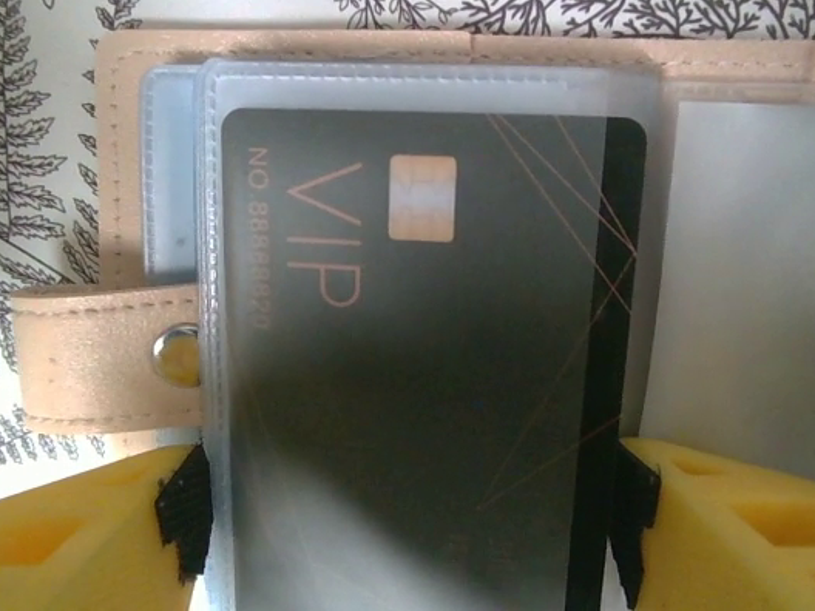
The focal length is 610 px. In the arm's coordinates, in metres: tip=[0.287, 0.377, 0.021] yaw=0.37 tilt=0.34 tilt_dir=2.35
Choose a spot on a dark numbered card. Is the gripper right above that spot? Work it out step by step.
Dark numbered card: at (429, 267)
Where the gripper would land: (408, 469)
Offset right in the picture ≈ 0.004 m
Offset up in the picture ≈ 0.034 m
Picture right, in the arm's axes = (cos(yaw), sin(yaw)) = (cos(0.37), sin(0.37)) = (0.932, 0.362)
Picture up, in the arm's axes = (-sin(yaw), cos(yaw)) = (-0.362, 0.932)
Move = offset right × picture right + offset up × picture up = 0.004 × (0.932, 0.362) + 0.034 × (-0.362, 0.932) = (-0.009, 0.033) m
Target = tip + move = (0.287, 0.377) + (-0.009, 0.033) = (0.278, 0.410) m
Length of the move = √((-0.009)² + 0.033²) = 0.034 m
Lined up (within 0.02 m)? 0.034 ≥ 0.02, so no
